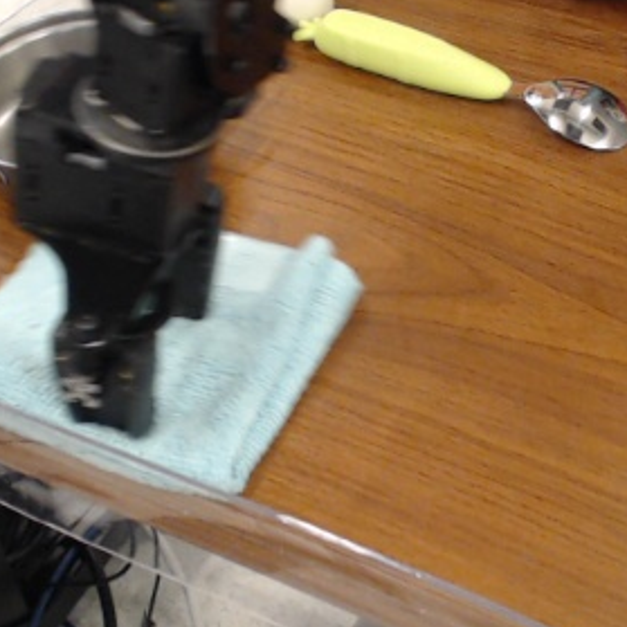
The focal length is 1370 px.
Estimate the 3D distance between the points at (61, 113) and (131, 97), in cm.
2.0
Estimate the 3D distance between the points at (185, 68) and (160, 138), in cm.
2.3
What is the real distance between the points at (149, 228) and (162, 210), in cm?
0.9
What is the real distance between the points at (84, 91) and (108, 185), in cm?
2.7
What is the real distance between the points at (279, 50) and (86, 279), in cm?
8.5
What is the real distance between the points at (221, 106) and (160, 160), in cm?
2.2
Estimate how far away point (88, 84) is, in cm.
37.9
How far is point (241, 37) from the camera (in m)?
0.357
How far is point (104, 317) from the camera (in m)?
0.379
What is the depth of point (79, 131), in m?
0.373
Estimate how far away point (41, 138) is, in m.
0.377
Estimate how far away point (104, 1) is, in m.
0.354
